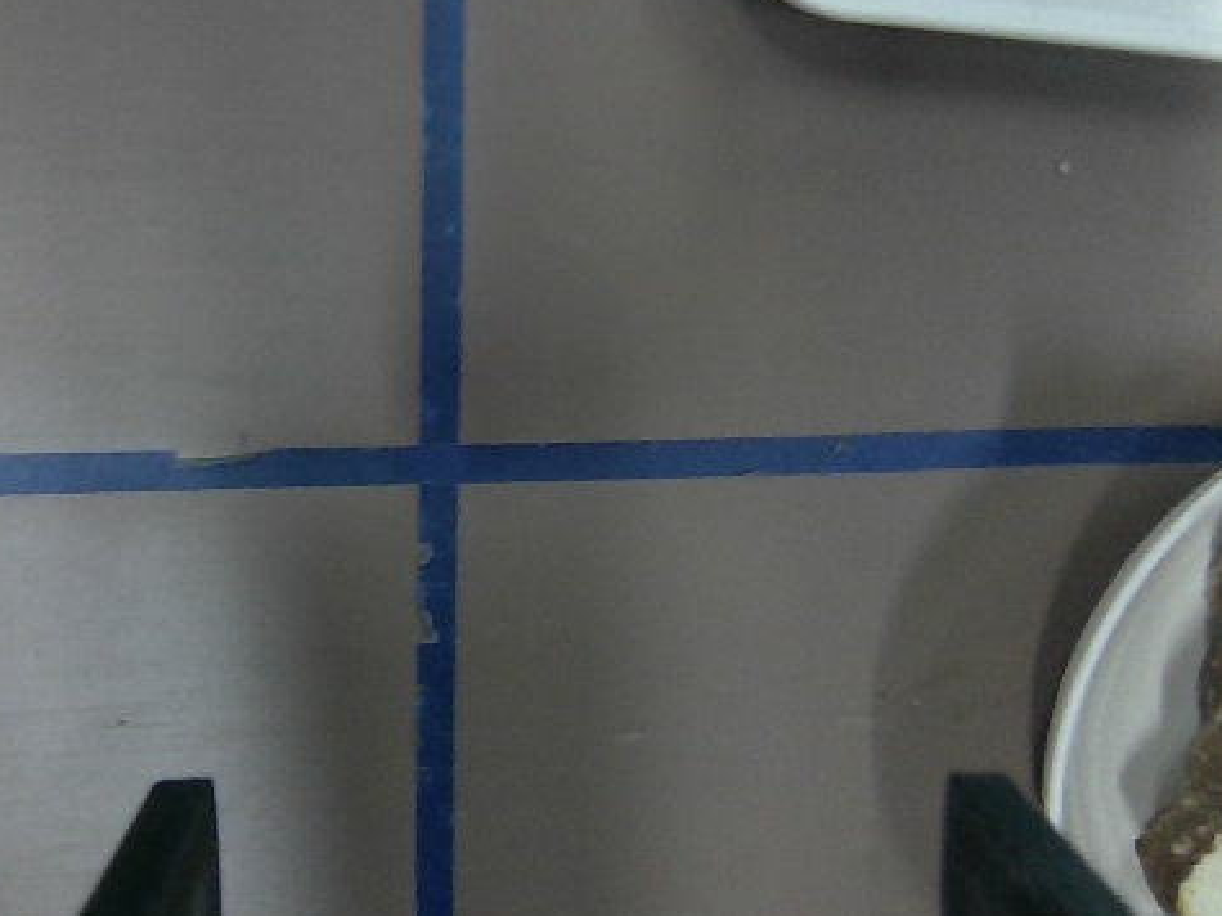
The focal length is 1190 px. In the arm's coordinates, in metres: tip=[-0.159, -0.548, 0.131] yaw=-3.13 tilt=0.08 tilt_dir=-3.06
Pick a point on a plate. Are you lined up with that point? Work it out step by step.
Plate: at (1125, 711)
Spot straight below the gripper: (483, 545)
Gap right in the image ~ 0.169 m
Gap up in the image ~ -0.051 m
Image right, in the arm's axes = (cos(yaw), sin(yaw)) = (cos(-3.13), sin(-3.13)) = (-1.000, -0.012)
Image up, in the arm's axes = (-sin(yaw), cos(yaw)) = (0.012, -1.000)
Move = gap right * image right + gap up * image up = 0.169 * (-1.000, -0.012) + (-0.051) * (0.012, -1.000) = (-0.170, 0.049) m
Target = tip + move = (-0.159, -0.548) + (-0.170, 0.049) = (-0.329, -0.499) m
Length of the move = sqrt((-0.170)**2 + 0.049**2) = 0.177 m
Lined up (within 0.02 m)? 0.177 >= 0.02, so no
